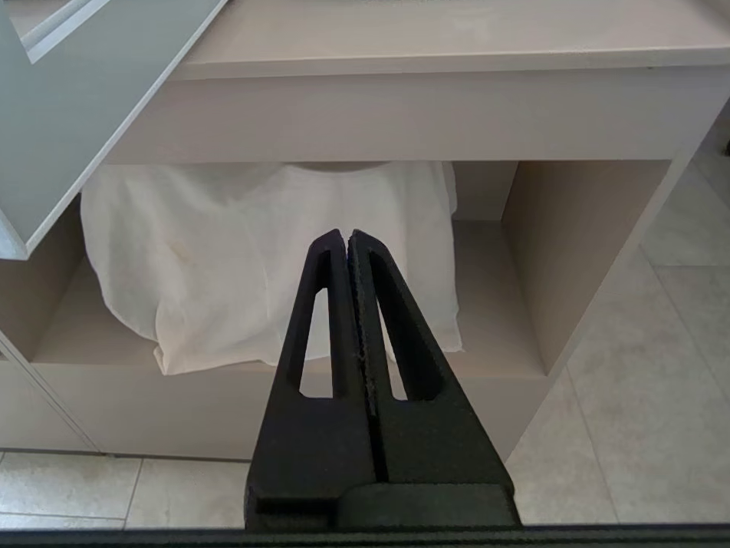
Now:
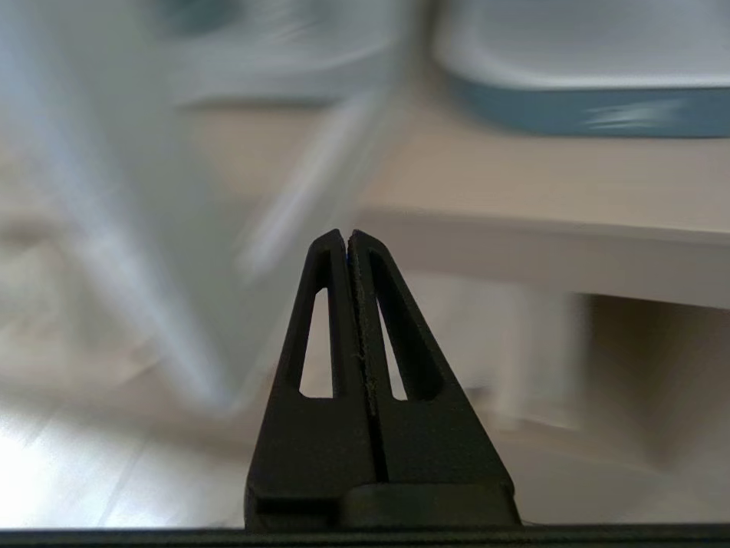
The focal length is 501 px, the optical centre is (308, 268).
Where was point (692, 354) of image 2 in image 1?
[560, 251]
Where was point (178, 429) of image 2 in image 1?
[47, 445]
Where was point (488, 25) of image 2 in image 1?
out of view
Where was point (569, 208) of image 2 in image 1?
[428, 43]
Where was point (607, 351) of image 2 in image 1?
[485, 273]
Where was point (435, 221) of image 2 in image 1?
[288, 77]
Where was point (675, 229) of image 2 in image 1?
[534, 52]
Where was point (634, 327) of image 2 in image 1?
[506, 248]
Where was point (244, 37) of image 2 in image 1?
out of view
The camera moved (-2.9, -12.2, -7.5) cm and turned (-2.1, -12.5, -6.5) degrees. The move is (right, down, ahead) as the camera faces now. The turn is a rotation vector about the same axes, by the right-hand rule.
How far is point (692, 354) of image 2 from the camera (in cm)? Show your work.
In image 1: (560, 251)
Lens distortion: small
With the camera's turn undone = (560, 251) rotated by (2.1, 12.5, 6.5) degrees = (718, 268)
Disparity in y = 268 - 354 = -86 px
Pixels from centre = 268 - 268 = 0 px
Depth = (focal length · move down - pixels from centre · move ahead) / disparity = (501 · (-12.2) - 0 · (-7.5)) / (-86) = (-6112.2 - 0) / (-86) = -6112.2 / (-86) = 71.1 cm
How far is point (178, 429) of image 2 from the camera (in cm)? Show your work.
In image 1: (47, 445)
Lens distortion: small
With the camera's turn undone = (47, 445) rotated by (2.1, 12.5, 6.5) degrees = (160, 389)
Disparity in y = 389 - 429 = -40 px
Pixels from centre = 389 - 268 = 121 px
Depth = (focal length · move down - pixels from centre · move ahead) / disparity = (501 · (-12.2) - 121 · (-7.5)) / (-40) = (-6112.2 - (-907.5)) / (-40) = -5204.7 / (-40) = 130.1 cm
